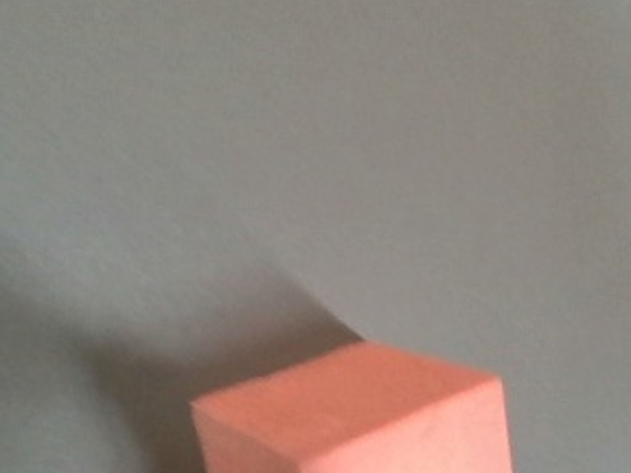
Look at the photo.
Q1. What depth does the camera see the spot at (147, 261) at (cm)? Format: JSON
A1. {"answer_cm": 21.5}

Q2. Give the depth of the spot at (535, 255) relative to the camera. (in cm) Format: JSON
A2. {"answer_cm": 28.4}

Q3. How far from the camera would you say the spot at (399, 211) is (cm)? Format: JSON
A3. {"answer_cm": 25.5}

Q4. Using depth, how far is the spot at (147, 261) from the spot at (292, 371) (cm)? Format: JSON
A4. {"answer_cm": 5.0}

